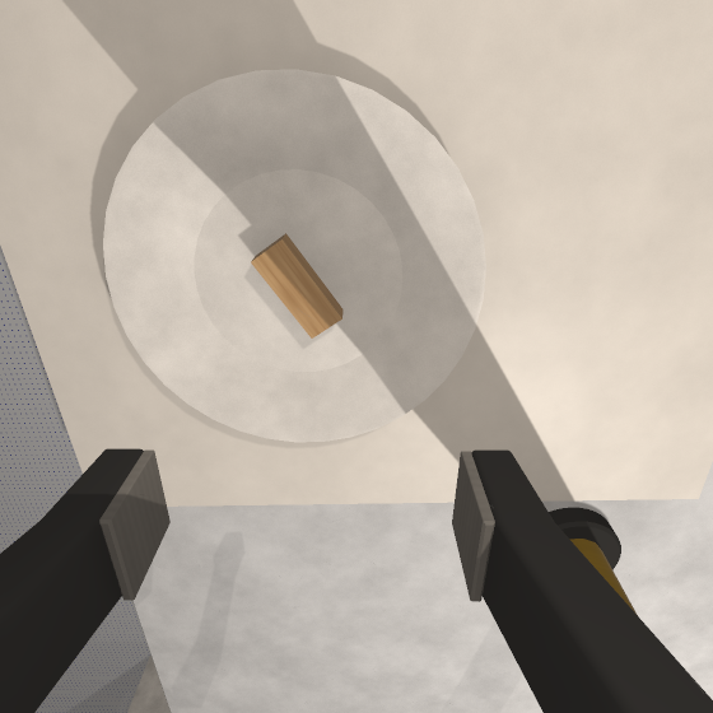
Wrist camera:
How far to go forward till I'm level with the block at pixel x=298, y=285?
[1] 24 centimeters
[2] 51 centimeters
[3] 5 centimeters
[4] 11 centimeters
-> 1
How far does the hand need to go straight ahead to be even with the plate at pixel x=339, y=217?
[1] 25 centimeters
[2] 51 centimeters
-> 1
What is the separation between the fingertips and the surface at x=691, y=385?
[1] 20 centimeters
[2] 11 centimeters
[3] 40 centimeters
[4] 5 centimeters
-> 3
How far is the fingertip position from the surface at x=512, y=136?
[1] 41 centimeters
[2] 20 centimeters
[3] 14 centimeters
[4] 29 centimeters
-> 4
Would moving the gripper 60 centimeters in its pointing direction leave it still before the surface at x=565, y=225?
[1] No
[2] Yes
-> 1
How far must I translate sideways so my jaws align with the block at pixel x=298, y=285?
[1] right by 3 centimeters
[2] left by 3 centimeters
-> 2
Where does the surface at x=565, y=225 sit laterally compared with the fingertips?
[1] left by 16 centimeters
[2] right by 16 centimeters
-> 2
